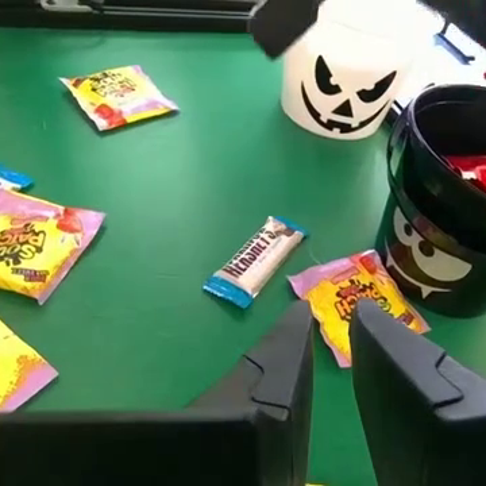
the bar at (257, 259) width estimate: 1.2 inches
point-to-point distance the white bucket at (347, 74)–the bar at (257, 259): 7.5 inches
